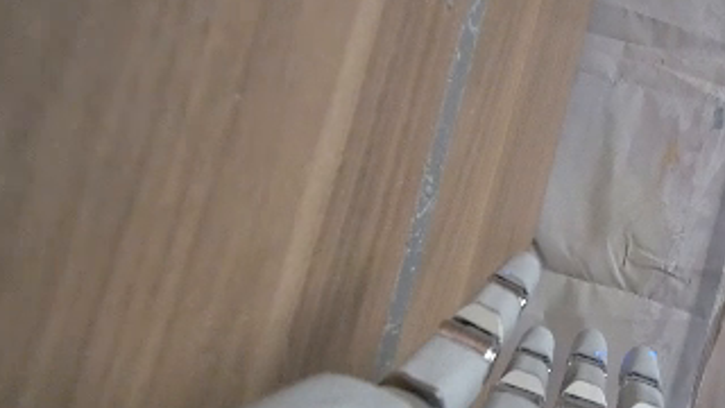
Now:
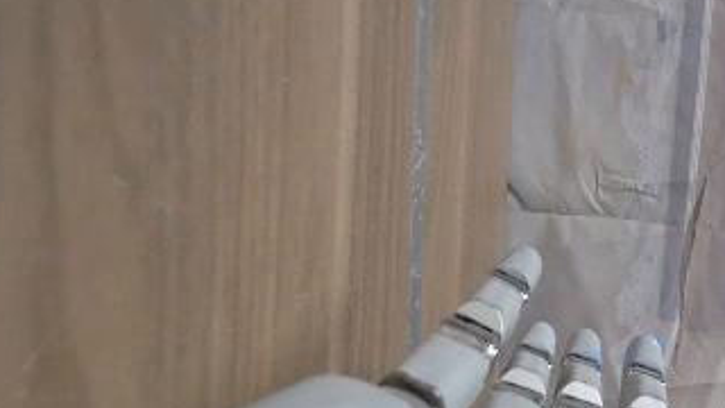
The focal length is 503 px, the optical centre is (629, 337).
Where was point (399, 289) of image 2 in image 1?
[366, 348]
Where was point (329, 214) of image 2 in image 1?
[275, 261]
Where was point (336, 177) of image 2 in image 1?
[297, 218]
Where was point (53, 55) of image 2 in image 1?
out of view
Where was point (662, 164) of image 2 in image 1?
[697, 249]
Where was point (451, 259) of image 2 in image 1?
[447, 315]
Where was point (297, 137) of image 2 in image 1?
[244, 166]
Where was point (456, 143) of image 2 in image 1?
[478, 194]
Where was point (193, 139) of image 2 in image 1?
[43, 152]
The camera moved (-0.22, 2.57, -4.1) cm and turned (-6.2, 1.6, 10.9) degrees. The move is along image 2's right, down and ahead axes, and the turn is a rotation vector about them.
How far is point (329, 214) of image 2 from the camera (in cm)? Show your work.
Same point in image 1: (275, 261)
Lens distortion: small, but non-square pixels can throw off triangulation
Depth: about 18.5 cm
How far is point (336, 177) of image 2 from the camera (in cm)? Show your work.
Same point in image 1: (297, 218)
Lens distortion: small, but non-square pixels can throw off triangulation
Depth: about 19.0 cm
